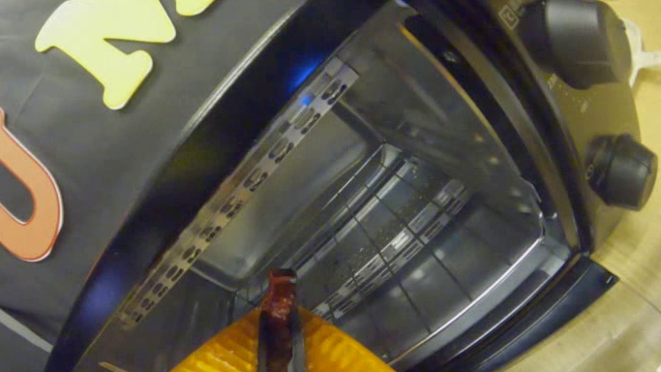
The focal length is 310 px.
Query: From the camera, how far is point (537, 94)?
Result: 2.9 in or so.
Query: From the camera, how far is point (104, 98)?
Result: 14.9 in or so.
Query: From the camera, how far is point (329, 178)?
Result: 11.9 in or so.
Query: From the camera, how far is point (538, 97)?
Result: 2.9 in or so.
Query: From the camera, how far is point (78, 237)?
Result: 16.4 in or so.
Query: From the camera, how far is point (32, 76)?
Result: 12.8 in or so.
